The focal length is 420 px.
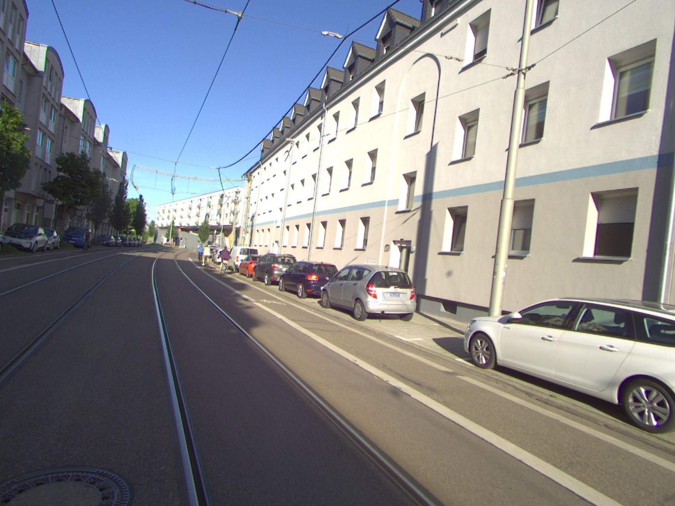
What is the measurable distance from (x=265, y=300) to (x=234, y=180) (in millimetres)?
25281

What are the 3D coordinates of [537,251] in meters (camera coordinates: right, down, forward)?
(5.22, -0.04, 11.15)

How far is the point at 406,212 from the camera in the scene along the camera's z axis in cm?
1706

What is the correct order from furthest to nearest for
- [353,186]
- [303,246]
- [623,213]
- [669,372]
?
[303,246] → [353,186] → [623,213] → [669,372]

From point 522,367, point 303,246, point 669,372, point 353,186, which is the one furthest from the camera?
point 303,246

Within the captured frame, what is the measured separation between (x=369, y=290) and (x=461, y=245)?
4.39 metres

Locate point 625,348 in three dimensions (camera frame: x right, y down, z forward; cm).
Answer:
(372, 119, 554)

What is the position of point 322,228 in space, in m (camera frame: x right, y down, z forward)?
(-0.91, -1.41, 25.10)

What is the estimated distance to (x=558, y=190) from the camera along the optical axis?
10.8 m

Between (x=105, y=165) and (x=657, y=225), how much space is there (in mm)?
63682

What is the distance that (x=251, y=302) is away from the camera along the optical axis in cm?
1262

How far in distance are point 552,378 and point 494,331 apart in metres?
1.28

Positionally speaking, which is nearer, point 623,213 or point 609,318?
point 609,318

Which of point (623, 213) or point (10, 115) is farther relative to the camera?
point (10, 115)

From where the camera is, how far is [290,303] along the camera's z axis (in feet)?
48.0

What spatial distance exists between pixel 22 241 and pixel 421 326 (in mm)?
24273

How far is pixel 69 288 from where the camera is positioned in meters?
10.6

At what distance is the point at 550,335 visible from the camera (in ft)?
21.3

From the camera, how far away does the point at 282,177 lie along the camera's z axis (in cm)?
3553

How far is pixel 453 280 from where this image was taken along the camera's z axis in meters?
13.9

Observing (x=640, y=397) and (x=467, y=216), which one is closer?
(x=640, y=397)

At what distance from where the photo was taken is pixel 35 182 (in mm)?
33177

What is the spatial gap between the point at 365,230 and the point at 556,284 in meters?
11.0
